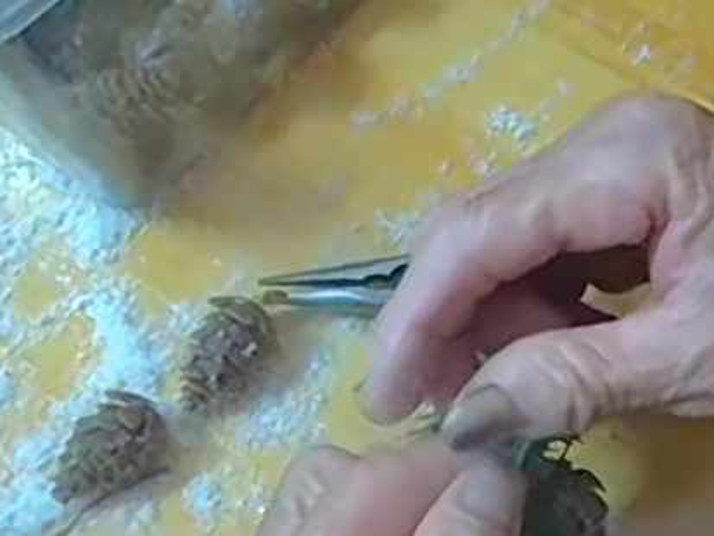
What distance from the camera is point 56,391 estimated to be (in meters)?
0.308

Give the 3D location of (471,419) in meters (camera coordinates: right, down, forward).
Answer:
(0.023, 0.031, 0.205)

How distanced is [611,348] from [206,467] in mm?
139

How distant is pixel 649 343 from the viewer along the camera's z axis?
0.666 ft

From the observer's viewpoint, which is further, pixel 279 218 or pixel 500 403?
pixel 279 218

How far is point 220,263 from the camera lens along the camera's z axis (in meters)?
0.322

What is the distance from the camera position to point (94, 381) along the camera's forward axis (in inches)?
12.12

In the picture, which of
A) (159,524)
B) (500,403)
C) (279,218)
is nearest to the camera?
(500,403)

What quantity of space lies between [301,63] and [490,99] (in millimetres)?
64

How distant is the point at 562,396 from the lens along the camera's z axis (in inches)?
7.92

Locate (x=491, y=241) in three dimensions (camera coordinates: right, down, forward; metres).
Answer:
(0.028, -0.005, 0.208)

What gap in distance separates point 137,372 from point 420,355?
12.5 cm

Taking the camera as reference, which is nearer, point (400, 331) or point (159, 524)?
point (400, 331)

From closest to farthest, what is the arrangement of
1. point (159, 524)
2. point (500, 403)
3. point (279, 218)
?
1. point (500, 403)
2. point (159, 524)
3. point (279, 218)

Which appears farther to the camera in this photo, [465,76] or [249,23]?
[465,76]

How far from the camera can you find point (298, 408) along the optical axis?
303 mm

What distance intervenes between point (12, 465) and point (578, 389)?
180 millimetres

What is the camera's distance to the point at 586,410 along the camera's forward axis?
0.203m

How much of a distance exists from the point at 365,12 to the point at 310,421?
148mm

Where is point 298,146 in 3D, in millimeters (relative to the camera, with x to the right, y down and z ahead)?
(-20, -41, 340)

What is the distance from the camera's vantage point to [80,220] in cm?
32.6

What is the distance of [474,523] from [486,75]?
17.7cm

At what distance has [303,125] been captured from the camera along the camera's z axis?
342 mm
